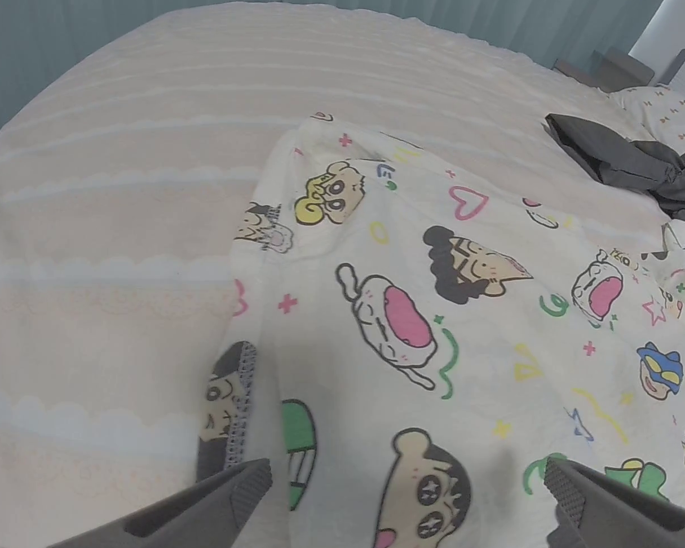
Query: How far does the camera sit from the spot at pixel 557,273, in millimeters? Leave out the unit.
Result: 135
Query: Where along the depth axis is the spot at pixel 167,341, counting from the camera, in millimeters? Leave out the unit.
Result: 116
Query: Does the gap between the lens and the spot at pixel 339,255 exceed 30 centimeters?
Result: No
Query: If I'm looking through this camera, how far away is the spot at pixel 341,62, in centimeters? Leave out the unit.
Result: 34.9
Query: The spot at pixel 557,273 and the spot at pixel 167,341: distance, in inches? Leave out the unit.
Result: 7.7
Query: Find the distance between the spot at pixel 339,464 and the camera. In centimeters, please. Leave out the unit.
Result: 8.8
